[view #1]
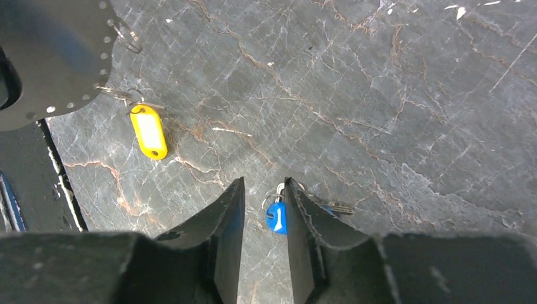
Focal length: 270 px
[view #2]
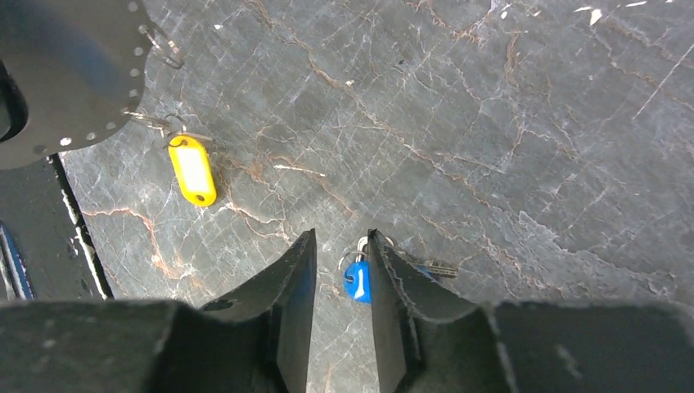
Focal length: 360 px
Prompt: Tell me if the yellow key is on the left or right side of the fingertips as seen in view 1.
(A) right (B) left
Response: B

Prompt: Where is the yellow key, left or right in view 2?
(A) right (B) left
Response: B

